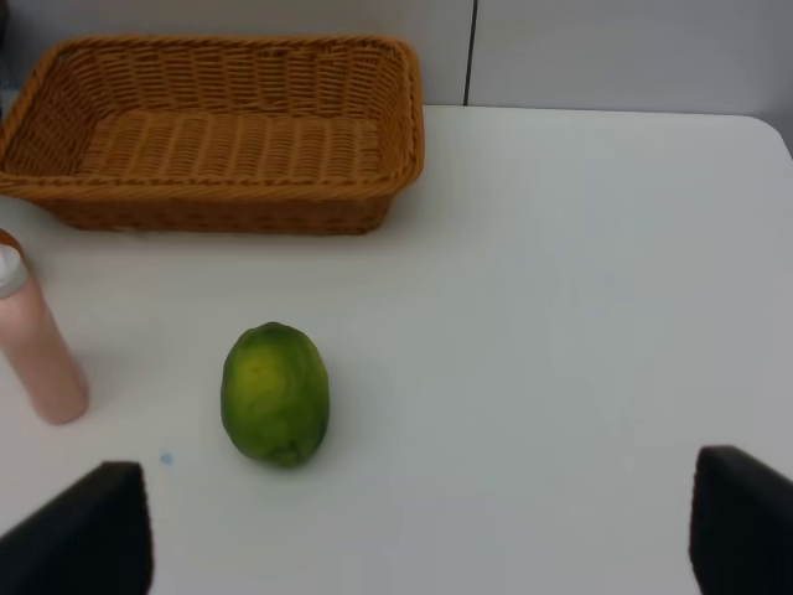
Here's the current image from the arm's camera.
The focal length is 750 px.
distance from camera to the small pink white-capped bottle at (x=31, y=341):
15.1 inches
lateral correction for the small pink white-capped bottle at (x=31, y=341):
left
